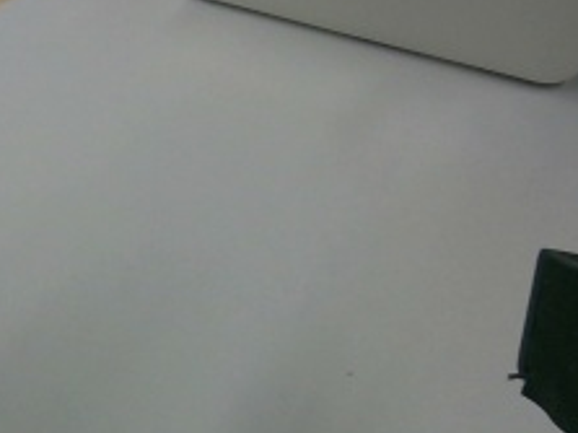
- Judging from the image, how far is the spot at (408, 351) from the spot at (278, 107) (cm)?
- roughly 16.4 centimetres
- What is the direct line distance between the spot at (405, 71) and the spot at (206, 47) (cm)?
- roughly 12.7 centimetres
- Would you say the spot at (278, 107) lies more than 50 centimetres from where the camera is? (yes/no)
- no
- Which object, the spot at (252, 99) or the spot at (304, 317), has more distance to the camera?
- the spot at (252, 99)
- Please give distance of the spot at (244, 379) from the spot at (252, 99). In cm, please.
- roughly 18.0 centimetres
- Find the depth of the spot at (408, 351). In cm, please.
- roughly 21.6 centimetres
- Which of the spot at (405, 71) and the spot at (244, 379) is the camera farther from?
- the spot at (405, 71)
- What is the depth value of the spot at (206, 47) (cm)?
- roughly 37.0 centimetres
